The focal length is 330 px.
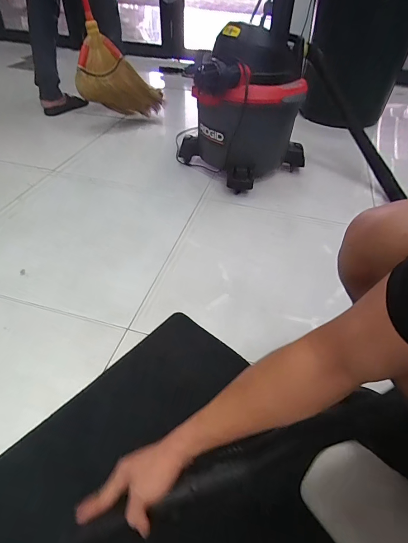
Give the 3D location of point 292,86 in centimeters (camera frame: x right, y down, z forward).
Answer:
(27.5, -57.4, 101.5)

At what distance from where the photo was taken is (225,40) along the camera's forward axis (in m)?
1.067

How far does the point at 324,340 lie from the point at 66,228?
0.927 meters

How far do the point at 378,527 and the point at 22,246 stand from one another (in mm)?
1015

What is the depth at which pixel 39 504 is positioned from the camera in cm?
47.0

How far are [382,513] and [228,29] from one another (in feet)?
4.058

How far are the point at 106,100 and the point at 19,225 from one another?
83.8 centimetres

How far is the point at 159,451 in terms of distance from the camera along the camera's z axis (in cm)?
43.4

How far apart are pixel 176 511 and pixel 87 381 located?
28.5 centimetres

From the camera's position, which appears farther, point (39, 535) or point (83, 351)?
point (83, 351)

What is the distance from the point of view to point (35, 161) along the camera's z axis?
1601mm

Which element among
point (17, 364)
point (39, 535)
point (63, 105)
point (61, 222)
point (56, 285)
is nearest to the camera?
point (39, 535)

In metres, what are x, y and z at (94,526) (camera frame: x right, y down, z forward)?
(-0.154, 0.359, 0.460)

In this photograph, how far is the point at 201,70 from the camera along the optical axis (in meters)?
0.913

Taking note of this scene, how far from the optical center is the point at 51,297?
809 mm

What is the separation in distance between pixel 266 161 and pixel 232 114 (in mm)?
270

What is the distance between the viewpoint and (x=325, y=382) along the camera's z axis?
36.4cm

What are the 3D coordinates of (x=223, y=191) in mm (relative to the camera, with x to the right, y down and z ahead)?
(71, -288, 1172)

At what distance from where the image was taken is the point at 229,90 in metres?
0.974

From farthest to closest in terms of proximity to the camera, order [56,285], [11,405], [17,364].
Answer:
[56,285] → [17,364] → [11,405]

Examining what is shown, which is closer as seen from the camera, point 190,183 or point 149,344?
point 149,344

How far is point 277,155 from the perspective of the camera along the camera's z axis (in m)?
1.251

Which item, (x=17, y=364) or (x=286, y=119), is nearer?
(x=17, y=364)
